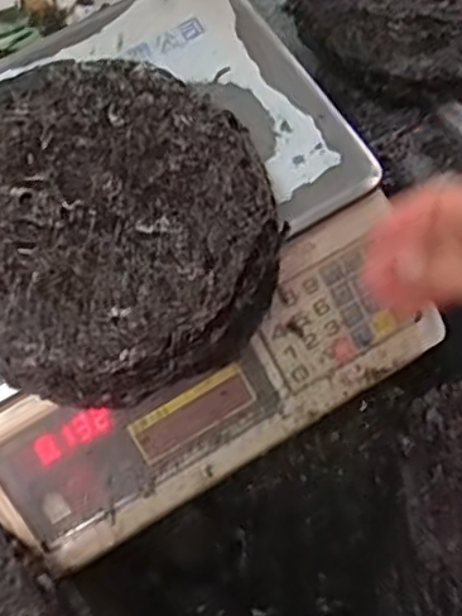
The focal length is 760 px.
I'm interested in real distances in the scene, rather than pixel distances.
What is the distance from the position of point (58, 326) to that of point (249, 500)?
11.76 inches

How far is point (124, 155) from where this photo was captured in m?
0.442

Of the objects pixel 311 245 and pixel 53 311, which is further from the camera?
pixel 311 245

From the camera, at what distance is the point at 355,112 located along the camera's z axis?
0.660 m

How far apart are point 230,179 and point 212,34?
0.539 ft

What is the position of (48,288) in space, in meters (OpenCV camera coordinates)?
(-0.095, -0.010, 0.400)

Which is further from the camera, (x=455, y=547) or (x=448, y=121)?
(x=448, y=121)

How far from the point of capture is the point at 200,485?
1.686ft

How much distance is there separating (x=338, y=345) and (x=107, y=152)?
203mm

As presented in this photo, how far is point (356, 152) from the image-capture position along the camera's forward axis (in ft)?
1.638

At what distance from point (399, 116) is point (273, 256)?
10.88 inches

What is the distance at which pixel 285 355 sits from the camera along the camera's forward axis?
517 millimetres

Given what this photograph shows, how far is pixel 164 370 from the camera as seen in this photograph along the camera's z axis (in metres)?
0.393

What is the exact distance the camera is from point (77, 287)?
1.316ft

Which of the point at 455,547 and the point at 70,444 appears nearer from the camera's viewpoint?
the point at 455,547

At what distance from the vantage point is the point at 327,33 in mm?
619

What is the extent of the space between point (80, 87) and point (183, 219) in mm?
113

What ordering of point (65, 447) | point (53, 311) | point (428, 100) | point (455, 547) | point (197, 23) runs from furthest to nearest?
point (428, 100), point (197, 23), point (65, 447), point (455, 547), point (53, 311)

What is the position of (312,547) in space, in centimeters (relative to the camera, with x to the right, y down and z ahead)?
(6.6, 19.5, 62.4)

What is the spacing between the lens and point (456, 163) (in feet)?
2.047

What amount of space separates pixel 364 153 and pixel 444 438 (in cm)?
19.5

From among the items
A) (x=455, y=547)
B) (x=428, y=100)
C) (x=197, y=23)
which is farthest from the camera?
(x=428, y=100)

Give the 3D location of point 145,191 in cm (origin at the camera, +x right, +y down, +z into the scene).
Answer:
(-4.8, -6.6, 43.3)
